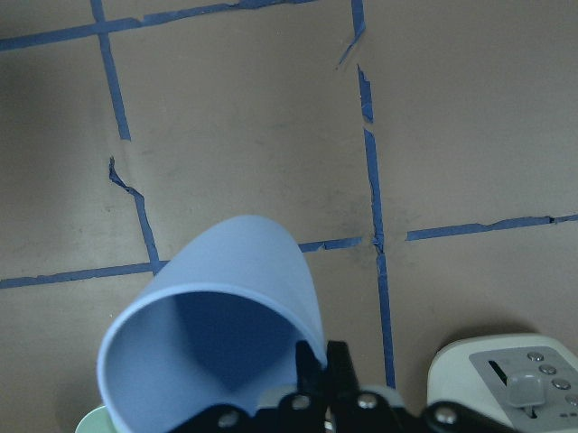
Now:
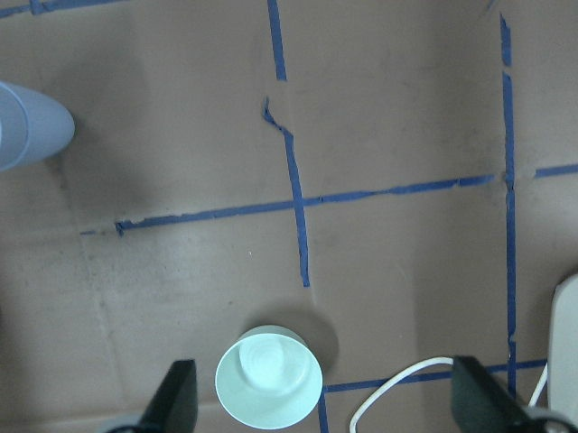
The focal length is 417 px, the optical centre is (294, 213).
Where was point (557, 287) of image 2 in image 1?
[437, 353]
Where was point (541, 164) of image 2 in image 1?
[413, 226]
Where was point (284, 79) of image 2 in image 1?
[128, 138]
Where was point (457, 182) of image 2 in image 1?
[322, 245]
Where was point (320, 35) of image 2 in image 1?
[162, 92]
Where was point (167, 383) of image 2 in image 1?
on the gripper
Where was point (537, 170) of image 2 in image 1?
[409, 233]
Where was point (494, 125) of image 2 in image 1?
[358, 186]
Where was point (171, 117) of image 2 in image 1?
[14, 178]
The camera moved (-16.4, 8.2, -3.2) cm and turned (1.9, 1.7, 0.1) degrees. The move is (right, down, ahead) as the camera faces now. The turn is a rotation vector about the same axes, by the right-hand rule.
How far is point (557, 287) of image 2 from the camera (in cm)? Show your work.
Same point in image 1: (437, 353)
Lens distortion: small
Without the rotation = (437, 353) rotated by (-1.9, -1.7, -0.1) degrees = (425, 367)
Shift in x = 425 - 557 = -132 px
Pixels from centre = 425 - 294 = 131 px
Depth = (focal length * move right - pixels from centre * move ahead) / shift = (417 * (-16.4) - 131 * (-3.2)) / (-132) = (-6838.8 - (-419.2)) / (-132) = -6419.6 / (-132) = 48.6 cm
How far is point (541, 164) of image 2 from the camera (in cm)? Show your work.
Same point in image 1: (413, 226)
Lens distortion: small
Without the rotation = (413, 226) rotated by (-1.9, -1.7, -0.1) degrees = (400, 240)
Shift in x = 400 - 541 = -141 px
Pixels from centre = 400 - 294 = 106 px
Depth = (focal length * move right - pixels from centre * move ahead) / shift = (417 * (-16.4) - 106 * (-3.2)) / (-141) = (-6838.8 - (-339.2)) / (-141) = -6499.6 / (-141) = 46.1 cm
